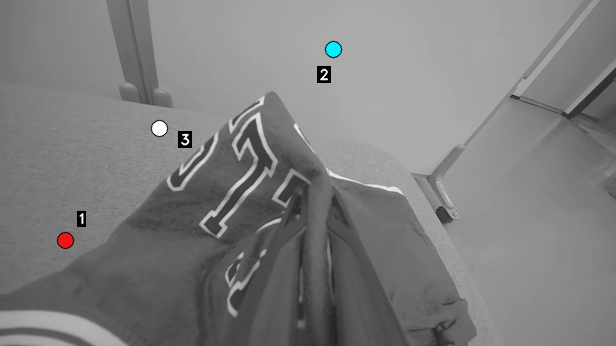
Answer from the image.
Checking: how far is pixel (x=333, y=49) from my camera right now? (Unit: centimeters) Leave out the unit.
57.4
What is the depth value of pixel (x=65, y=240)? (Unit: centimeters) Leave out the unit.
17.6
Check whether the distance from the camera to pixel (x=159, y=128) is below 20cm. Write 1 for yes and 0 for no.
0
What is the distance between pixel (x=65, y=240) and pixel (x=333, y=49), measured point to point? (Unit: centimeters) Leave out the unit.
58.7
